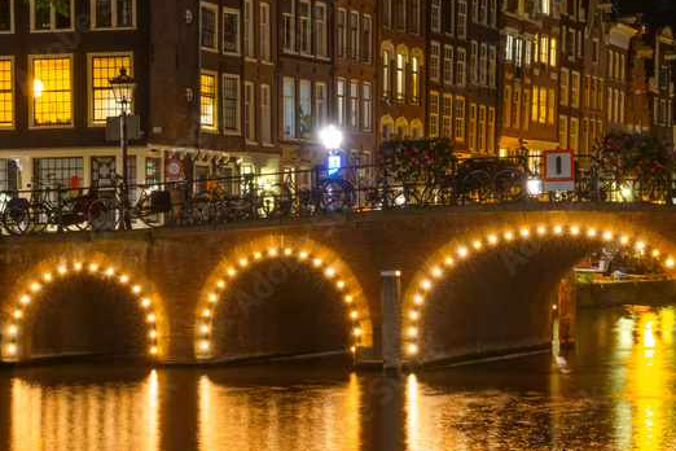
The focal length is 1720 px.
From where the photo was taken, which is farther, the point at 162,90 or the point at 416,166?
the point at 162,90

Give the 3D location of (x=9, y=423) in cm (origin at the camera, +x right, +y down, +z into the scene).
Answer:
(-527, 318, 2791)

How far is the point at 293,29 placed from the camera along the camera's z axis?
5266 cm

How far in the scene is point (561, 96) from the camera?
7170cm

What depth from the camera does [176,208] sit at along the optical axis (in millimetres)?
39476

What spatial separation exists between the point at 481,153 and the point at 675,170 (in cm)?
2943

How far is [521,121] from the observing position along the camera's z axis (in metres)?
67.7

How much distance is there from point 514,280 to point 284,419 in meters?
12.4

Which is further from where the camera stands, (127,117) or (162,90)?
(162,90)

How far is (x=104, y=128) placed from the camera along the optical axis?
155ft

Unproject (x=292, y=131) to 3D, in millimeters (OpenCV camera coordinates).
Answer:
(-1404, -2879, 52798)

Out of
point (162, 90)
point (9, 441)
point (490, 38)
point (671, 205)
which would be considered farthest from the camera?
point (490, 38)

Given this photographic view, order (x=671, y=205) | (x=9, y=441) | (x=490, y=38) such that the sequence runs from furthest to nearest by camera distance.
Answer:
(x=490, y=38), (x=671, y=205), (x=9, y=441)

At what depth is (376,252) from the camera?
3541 cm

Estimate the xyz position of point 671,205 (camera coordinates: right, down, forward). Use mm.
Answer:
(6557, -397, 33482)

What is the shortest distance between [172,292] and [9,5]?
14.4 meters

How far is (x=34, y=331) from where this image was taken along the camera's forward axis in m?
38.1

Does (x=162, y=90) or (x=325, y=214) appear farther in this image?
(x=162, y=90)

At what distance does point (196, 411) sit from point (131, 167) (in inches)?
764

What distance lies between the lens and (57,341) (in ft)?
127

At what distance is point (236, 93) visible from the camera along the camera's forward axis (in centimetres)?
5042

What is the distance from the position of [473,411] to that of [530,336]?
42.3ft

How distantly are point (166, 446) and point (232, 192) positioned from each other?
23.5 m
